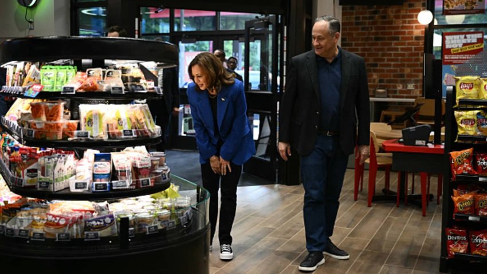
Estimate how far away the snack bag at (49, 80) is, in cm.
294.1
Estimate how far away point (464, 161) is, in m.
4.117
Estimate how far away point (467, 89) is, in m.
4.113
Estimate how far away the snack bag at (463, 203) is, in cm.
411.7
